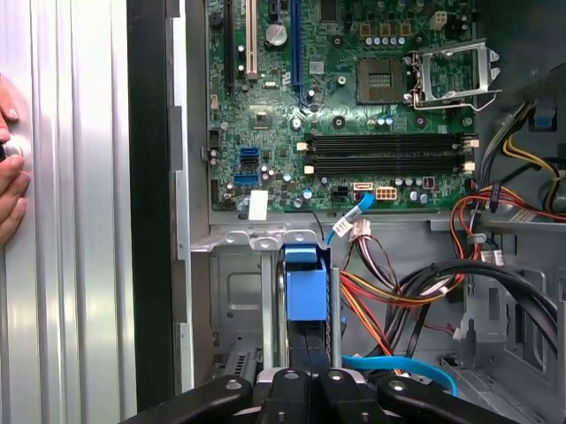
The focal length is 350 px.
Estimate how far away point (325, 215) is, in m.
0.333
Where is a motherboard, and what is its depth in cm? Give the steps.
Position in the image: (323, 118)
Edges: (208, 106), (460, 106)
Size in the image = 460 - 208 = 252 px
Real size ≈ 22.6 cm
Distance from the camera = focal length × real size / size in the image = 350 × 22.6 / 252 = 31.4 cm
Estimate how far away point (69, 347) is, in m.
0.347
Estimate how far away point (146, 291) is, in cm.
16.9
